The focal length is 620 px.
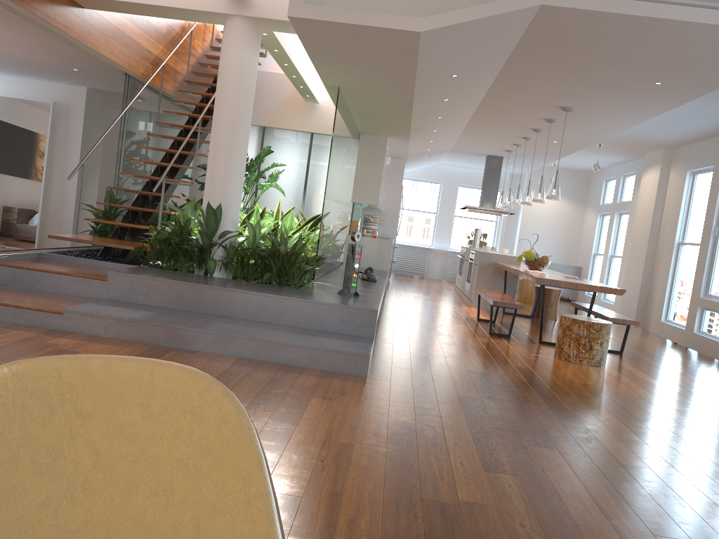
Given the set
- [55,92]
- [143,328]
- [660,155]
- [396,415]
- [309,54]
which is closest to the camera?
[396,415]

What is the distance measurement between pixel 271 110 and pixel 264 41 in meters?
3.13

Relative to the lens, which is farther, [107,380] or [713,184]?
[713,184]

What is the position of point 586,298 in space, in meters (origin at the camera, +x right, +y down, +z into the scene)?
(4.48, 0.57, 12.28)

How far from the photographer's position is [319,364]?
13.5ft

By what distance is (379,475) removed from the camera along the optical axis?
8.20 ft

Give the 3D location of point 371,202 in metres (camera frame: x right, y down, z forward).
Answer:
(0.18, -0.96, 8.92)

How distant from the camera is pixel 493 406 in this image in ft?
12.5

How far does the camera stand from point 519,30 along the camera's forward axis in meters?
4.45

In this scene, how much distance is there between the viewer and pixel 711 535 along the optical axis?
92.9 inches

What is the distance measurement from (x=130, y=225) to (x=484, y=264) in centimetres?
512

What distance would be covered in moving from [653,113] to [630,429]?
4000 mm

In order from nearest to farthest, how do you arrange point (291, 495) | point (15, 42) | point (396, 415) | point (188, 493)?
point (188, 493) → point (291, 495) → point (396, 415) → point (15, 42)

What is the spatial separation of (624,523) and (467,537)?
0.71m

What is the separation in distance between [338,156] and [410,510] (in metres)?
4.94

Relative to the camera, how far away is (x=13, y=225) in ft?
28.4

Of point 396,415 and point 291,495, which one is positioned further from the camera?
point 396,415

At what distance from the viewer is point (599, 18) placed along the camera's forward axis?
4063 mm

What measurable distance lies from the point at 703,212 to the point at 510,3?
5660 millimetres

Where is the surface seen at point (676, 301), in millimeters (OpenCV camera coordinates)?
(4370, 440, 8583)

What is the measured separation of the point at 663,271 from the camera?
893cm

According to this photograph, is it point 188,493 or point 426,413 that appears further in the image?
point 426,413

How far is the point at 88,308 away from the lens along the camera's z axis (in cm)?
432
